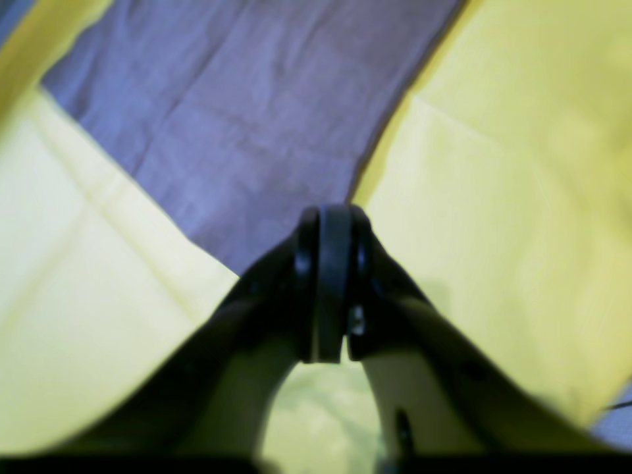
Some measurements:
Measured from the camera, the point at column 79, row 282 is 297 millimetres away.
The point at column 624, row 201 lies at roughly 183 millimetres from the camera.
The extra depth of the point at column 302, row 193 over the point at column 275, row 286 is 169 millimetres.
Comparing how far the point at column 21, row 359 and the point at column 74, row 78 are from the camera, the nearer is the point at column 21, row 359.
In this image, the depth of the point at column 430, row 270 is roughly 213 millimetres.
From the point at column 21, row 359 to the point at column 624, row 201 it is 441 millimetres.
